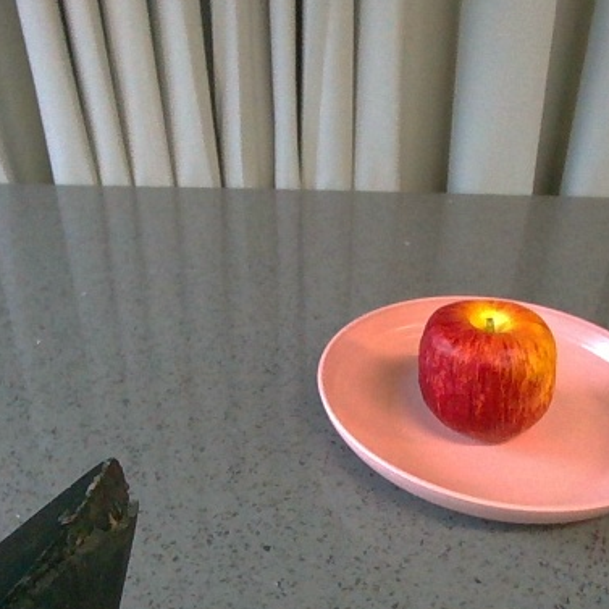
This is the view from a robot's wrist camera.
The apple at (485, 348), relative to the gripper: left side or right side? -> right
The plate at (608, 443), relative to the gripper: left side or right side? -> right
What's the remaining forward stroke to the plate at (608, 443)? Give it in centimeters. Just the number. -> 18.6
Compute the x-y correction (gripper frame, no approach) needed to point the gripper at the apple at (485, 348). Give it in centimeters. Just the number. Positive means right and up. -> (6.5, -8.9)
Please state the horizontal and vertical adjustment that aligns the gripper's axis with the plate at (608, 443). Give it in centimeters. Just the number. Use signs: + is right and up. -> (13.8, -15.0)
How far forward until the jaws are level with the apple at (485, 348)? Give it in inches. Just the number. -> 7.2
